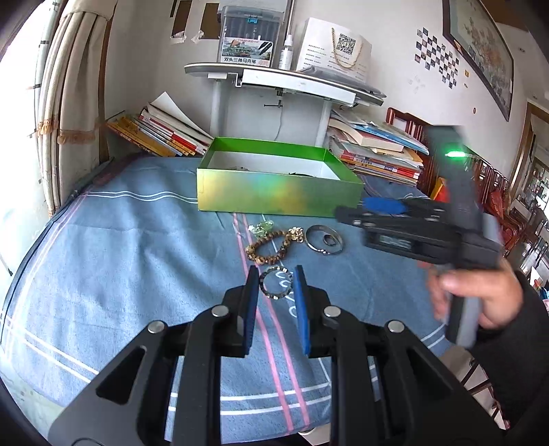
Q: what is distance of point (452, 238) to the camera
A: 10.6 cm
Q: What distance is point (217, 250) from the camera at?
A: 26.1 cm
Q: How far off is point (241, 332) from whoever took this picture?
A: 6.8 cm
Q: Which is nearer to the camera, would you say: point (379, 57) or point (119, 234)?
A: point (119, 234)
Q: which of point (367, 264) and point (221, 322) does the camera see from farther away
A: point (367, 264)
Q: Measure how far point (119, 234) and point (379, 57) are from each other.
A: 96.9 cm
